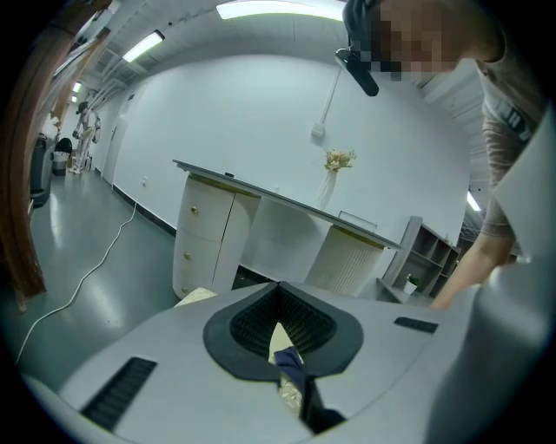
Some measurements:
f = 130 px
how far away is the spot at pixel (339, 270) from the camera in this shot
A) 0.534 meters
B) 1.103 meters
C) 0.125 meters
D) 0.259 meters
A) 0.534 meters
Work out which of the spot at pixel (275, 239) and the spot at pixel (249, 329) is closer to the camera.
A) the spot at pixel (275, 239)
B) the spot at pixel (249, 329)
B) the spot at pixel (249, 329)
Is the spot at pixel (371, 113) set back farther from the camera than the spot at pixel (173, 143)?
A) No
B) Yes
A) No
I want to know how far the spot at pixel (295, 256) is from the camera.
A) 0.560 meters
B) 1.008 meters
B) 1.008 meters
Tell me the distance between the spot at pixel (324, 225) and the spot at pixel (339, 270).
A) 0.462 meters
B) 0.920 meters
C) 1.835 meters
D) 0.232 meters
A) 0.462 meters
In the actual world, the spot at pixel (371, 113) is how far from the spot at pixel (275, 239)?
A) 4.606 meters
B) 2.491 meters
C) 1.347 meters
C) 1.347 meters
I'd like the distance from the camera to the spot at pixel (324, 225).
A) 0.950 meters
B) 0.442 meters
A) 0.950 meters
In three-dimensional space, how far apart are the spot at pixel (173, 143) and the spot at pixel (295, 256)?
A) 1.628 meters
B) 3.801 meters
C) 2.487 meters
A) 1.628 meters
